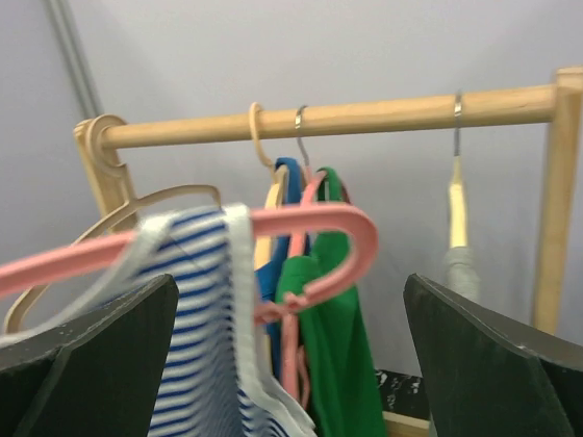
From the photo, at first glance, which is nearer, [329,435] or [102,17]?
[329,435]

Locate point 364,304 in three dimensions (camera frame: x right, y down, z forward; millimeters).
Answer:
(141, 166, 781)

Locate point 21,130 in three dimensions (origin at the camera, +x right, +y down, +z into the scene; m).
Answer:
(-0.492, -0.160, 0.740)

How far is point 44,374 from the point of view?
0.071 metres

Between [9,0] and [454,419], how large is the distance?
36.41 inches

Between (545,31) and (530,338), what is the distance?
0.553 metres

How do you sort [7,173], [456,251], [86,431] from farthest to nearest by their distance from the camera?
[7,173] > [456,251] > [86,431]

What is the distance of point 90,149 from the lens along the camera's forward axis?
499 millimetres

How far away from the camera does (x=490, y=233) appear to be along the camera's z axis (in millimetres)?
626

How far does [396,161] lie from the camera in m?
0.643

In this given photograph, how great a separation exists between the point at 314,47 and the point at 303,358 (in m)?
0.468

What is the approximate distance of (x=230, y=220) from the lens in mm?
203

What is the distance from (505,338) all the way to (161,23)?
0.773 metres

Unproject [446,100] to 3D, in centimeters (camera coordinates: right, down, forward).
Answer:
(12.6, -9.6, 33.3)

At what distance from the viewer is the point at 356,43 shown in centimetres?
59.5

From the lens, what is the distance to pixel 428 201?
2.122ft

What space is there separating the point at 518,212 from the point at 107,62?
77.8 cm

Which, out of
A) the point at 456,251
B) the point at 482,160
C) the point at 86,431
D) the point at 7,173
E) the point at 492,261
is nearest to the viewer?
the point at 86,431

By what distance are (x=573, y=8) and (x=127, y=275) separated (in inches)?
22.45

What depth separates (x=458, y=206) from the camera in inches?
12.73

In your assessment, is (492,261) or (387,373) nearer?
(492,261)

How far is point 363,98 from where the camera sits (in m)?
0.622

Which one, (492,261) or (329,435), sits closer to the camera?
(329,435)
